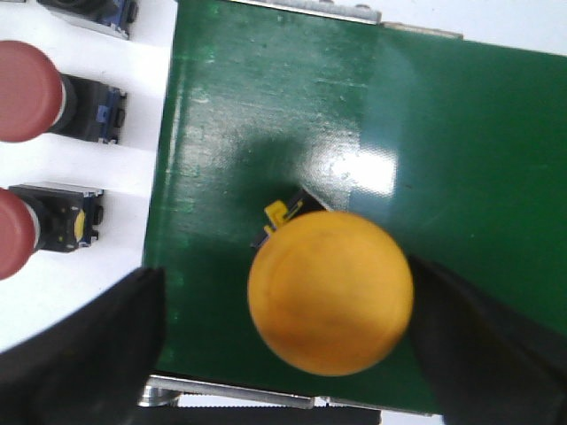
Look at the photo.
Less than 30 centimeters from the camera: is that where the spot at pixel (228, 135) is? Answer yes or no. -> yes
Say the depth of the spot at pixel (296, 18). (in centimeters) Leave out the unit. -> 16.7
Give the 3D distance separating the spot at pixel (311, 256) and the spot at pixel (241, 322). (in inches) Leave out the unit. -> 3.2
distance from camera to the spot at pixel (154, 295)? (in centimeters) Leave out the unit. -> 11.0
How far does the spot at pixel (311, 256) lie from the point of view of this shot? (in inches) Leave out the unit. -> 4.3
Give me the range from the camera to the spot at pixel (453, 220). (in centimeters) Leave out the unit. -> 17.3
